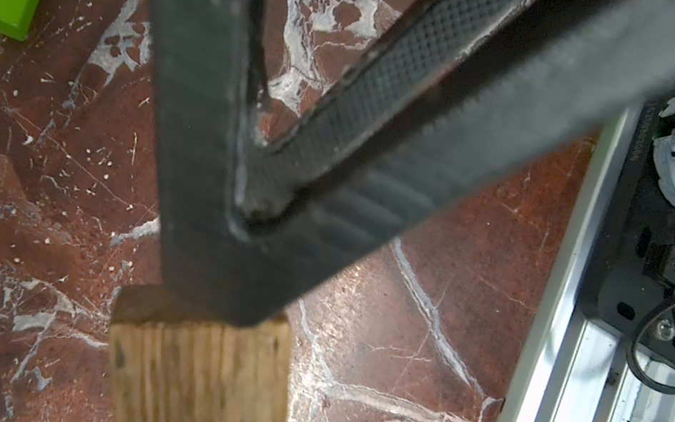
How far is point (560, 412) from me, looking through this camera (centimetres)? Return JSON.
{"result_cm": 28.1}

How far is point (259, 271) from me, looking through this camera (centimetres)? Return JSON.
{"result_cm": 6.2}

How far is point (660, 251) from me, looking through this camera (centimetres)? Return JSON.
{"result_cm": 30.1}

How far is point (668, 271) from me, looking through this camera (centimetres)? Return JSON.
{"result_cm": 29.8}

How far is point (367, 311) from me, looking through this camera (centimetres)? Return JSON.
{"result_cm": 24.4}

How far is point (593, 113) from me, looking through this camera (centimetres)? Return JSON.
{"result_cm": 5.3}

